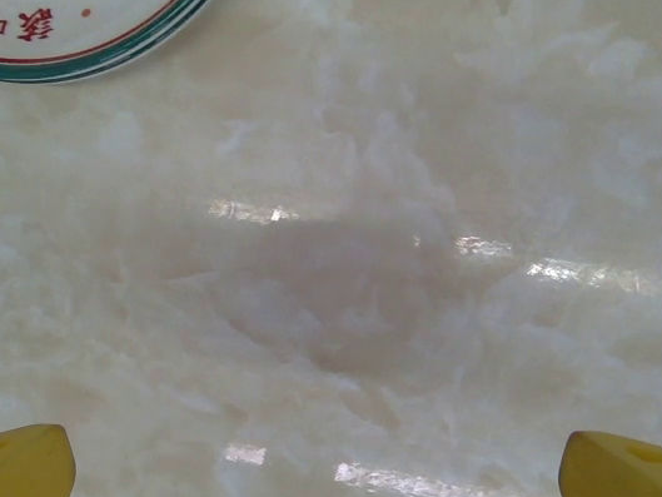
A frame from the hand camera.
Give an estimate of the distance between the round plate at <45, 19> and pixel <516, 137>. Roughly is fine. 192 mm
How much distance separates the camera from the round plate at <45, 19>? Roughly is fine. 193 mm
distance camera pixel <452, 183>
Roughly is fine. 205 mm
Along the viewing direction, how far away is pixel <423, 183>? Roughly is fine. 206 mm
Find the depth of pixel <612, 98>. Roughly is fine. 197 mm
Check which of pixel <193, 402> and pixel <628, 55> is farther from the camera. pixel <193, 402>
